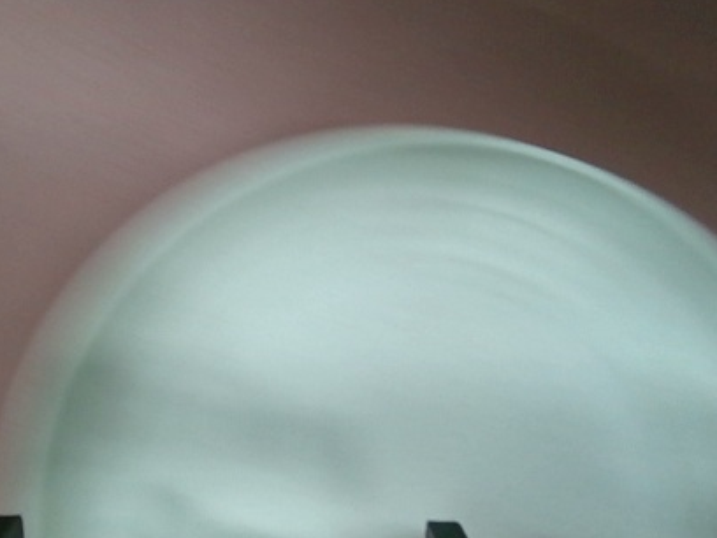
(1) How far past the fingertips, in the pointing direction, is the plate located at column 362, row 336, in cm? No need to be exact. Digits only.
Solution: 5
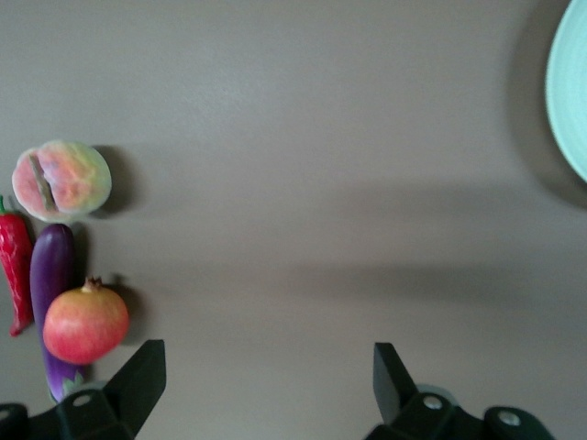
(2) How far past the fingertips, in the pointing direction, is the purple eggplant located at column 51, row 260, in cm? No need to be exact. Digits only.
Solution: 20
